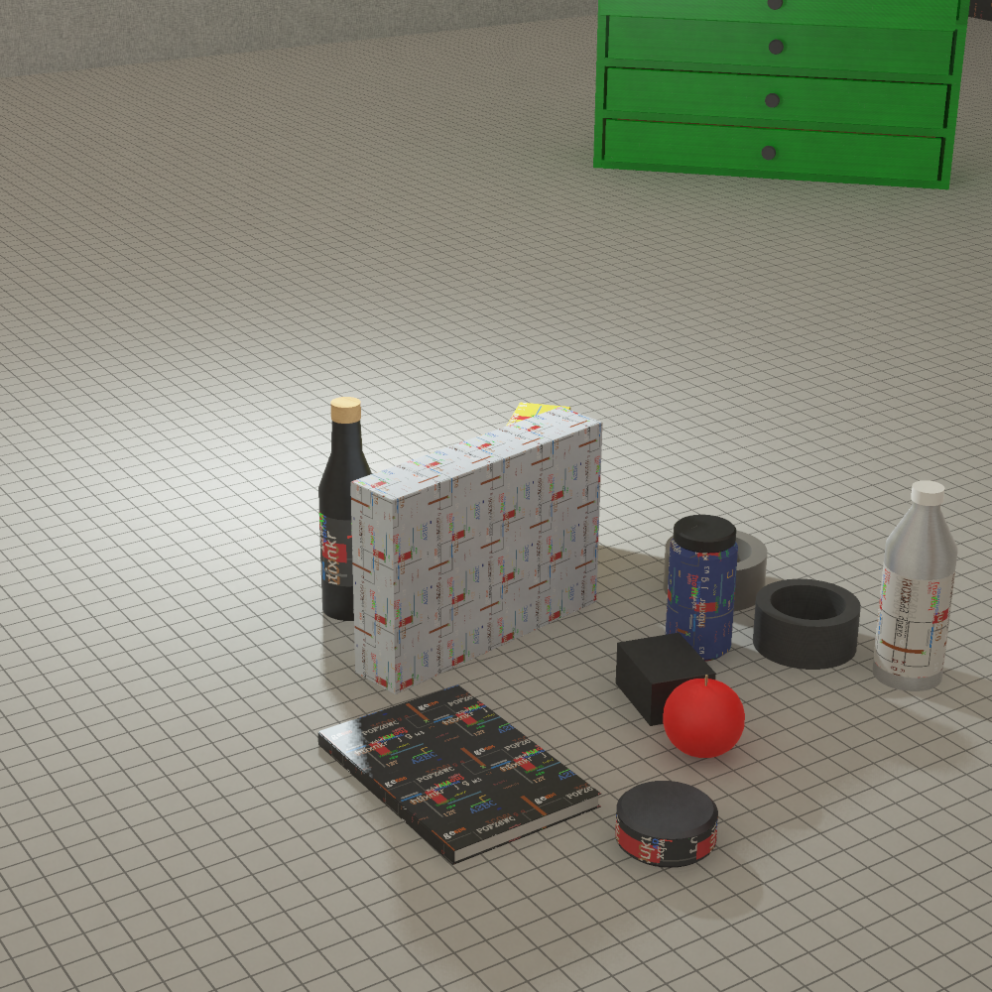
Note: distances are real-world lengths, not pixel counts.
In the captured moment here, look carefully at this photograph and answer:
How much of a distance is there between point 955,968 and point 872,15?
227.2 centimetres

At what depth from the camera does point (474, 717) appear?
172.0 centimetres

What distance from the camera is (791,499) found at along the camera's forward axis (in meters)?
2.210

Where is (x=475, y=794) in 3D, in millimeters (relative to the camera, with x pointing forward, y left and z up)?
(1604, 18, -257)

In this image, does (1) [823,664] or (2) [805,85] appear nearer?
(1) [823,664]

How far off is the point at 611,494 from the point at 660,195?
54.21 inches

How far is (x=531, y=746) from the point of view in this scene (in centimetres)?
167.5

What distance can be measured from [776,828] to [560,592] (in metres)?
0.417

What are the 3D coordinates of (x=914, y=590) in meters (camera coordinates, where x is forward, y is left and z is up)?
(1.756, -0.395, -0.090)

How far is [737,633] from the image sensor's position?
1.904 metres

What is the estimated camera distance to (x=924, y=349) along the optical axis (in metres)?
2.699

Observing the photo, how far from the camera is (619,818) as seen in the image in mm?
1544

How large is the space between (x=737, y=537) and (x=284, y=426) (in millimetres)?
685

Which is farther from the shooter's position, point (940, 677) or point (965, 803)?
point (940, 677)

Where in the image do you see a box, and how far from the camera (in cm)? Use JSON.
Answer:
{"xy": [657, 672], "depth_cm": 173.5}

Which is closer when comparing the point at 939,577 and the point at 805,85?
the point at 939,577

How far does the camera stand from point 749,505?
219.4cm

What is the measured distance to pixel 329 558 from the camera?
1898mm
